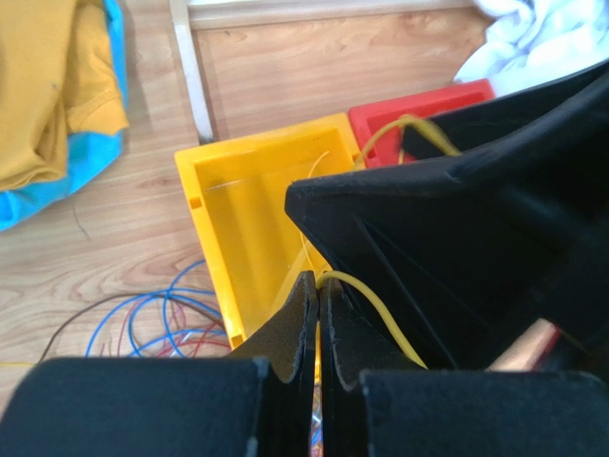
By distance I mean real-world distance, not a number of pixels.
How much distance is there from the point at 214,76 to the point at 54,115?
13.2cm

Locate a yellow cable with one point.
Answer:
[380, 309]

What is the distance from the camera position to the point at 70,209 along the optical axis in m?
0.320

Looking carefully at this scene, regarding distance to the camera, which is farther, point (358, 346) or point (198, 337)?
point (198, 337)

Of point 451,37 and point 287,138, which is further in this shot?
point 451,37

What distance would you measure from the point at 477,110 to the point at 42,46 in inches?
10.57

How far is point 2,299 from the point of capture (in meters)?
0.304

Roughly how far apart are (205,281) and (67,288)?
0.326ft

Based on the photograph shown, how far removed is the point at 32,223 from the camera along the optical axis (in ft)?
1.030

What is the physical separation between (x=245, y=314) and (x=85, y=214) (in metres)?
0.144

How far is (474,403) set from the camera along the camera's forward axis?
0.030 metres

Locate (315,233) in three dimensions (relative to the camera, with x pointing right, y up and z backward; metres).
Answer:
(0.004, -0.002, -0.130)

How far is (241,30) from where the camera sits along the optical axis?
36.2cm

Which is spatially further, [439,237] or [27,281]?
[27,281]

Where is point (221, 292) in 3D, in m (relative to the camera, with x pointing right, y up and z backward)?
(-0.050, -0.039, -0.255)

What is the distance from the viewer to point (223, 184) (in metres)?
0.338

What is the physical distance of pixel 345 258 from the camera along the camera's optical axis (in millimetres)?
124

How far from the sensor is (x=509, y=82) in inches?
13.44
